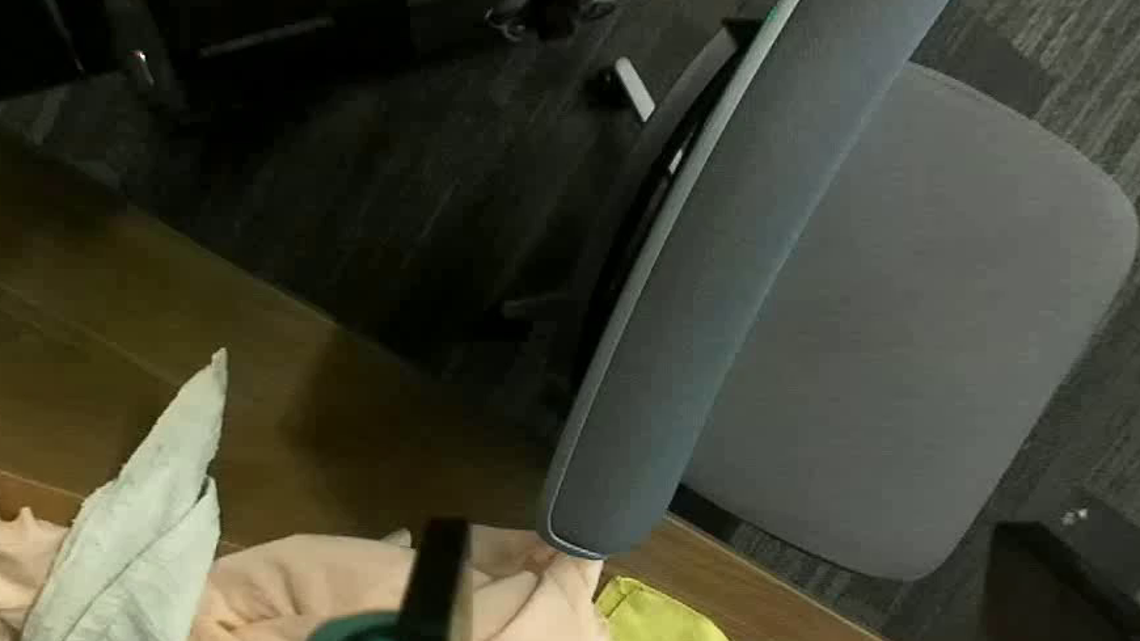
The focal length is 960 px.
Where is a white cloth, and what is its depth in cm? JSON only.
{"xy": [106, 627], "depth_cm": 54.4}
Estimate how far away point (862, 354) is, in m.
1.034
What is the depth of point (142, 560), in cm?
54.9
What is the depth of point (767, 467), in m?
1.049
